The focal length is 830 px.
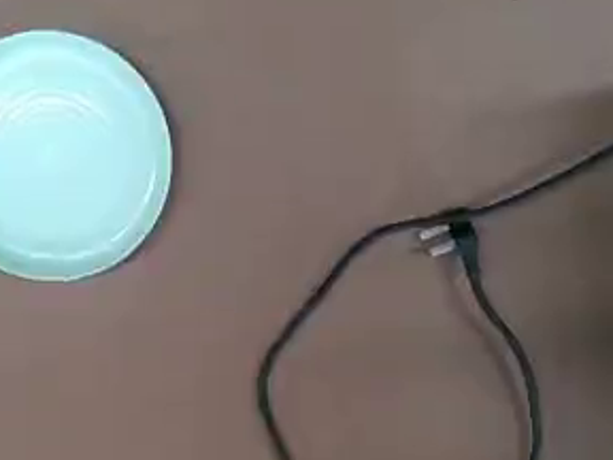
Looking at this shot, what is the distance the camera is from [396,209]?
2.165ft

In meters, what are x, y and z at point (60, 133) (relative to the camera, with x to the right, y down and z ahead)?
(-0.185, -0.073, 0.614)

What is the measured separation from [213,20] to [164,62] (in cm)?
4.8

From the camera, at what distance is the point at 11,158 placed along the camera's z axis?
61.2 cm

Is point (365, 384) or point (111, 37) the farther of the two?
point (365, 384)

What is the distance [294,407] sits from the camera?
66.9 centimetres

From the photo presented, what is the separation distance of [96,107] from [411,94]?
0.237 meters

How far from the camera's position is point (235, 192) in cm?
64.5

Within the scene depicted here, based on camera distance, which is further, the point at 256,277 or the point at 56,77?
the point at 256,277

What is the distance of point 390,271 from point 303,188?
0.096 m

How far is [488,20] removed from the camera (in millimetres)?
651

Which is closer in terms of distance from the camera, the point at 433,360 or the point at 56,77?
the point at 56,77

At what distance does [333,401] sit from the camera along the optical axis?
2.204 ft

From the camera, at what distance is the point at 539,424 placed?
0.691m

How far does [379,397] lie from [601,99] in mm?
283

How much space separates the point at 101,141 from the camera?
0.618 m

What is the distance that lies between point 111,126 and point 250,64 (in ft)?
0.372

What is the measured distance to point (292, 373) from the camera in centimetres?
66.6

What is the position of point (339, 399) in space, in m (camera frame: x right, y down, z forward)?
(0.026, 0.138, 0.672)

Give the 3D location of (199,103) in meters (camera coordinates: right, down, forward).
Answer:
(-0.083, -0.095, 0.634)

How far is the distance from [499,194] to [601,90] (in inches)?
4.17
